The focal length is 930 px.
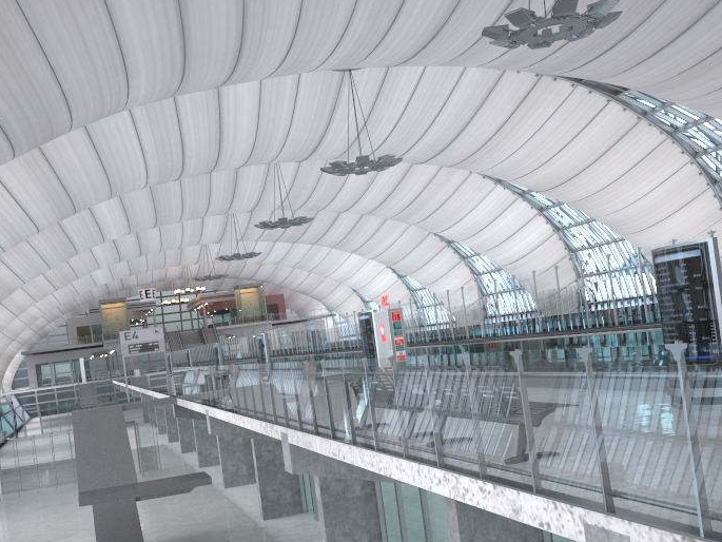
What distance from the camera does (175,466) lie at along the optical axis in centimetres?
5519

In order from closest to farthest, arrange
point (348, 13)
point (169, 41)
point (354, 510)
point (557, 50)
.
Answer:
point (354, 510) → point (169, 41) → point (348, 13) → point (557, 50)

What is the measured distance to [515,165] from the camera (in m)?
56.1

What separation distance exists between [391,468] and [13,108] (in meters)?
22.9

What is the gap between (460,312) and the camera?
77.7 ft

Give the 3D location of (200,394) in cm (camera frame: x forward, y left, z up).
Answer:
(2570, 442, -342)

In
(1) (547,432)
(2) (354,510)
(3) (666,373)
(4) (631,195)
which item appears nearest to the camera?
(3) (666,373)

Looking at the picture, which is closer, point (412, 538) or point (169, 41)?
point (412, 538)

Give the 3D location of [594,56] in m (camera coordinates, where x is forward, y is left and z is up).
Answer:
(38.22, -9.47, 8.65)

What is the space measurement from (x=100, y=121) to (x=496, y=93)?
20327 mm

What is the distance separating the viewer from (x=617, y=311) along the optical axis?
661 inches

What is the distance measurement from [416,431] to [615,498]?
11.5 ft

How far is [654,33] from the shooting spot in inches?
1427

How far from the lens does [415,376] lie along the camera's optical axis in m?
8.94

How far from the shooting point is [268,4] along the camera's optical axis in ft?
98.9

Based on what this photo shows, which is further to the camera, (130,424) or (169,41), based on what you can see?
(130,424)

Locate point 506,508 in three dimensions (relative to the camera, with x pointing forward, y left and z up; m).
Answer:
(7.29, -1.15, -1.88)

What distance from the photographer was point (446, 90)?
1933 inches

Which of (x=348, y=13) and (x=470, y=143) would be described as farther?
(x=470, y=143)

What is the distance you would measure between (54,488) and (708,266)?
1857 inches

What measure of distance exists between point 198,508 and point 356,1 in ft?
69.7

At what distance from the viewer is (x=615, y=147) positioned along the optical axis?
176 feet

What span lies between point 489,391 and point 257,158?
4642cm
